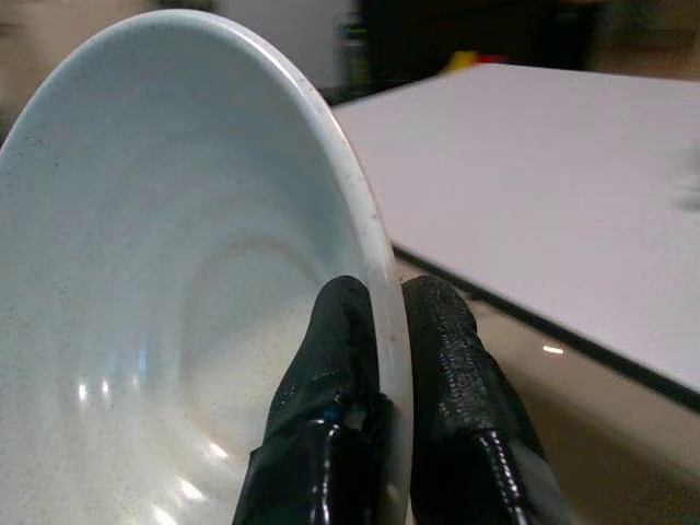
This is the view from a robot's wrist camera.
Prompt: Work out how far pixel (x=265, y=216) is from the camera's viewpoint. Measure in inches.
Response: 4.7 inches

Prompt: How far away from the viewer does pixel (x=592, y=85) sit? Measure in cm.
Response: 82.4 centimeters

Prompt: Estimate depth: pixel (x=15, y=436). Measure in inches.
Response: 5.4 inches

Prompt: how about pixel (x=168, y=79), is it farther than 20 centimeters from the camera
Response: No

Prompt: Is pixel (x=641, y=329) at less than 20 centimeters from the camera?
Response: No

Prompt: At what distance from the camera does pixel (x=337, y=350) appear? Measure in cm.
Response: 6.5 centimeters

